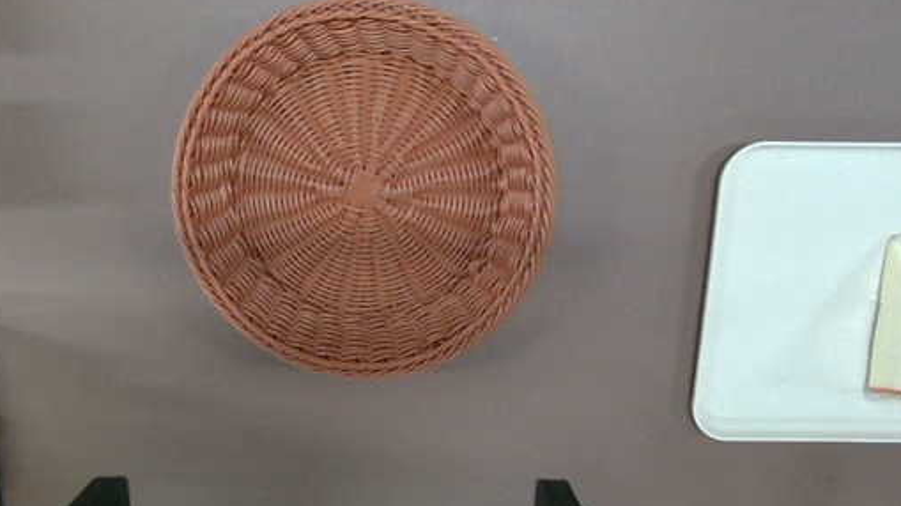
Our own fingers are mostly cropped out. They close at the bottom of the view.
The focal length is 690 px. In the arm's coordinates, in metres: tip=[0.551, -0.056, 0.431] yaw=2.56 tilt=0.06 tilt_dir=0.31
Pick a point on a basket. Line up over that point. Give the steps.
Basket: pixel (361, 170)
Where the gripper would land: (390, 226)
Gap right in the picture ≈ -0.022 m
Gap up in the picture ≈ 0.046 m
Picture right, in the arm's axes = (cos(yaw), sin(yaw)) = (cos(2.56), sin(2.56)) = (-0.836, 0.549)
Picture up, in the arm's axes = (-sin(yaw), cos(yaw)) = (-0.549, -0.836)
Move = gap right · picture right + gap up · picture up = -0.022 · (-0.836, 0.549) + 0.046 · (-0.549, -0.836) = (-0.007, -0.051) m
Target = tip + move = (0.551, -0.056) + (-0.007, -0.051) = (0.544, -0.107) m
Distance to move = √((-0.007)² + (-0.051)²) = 0.051 m
Lined up already (within 0.02 m)? 0.051 ≥ 0.02, so no
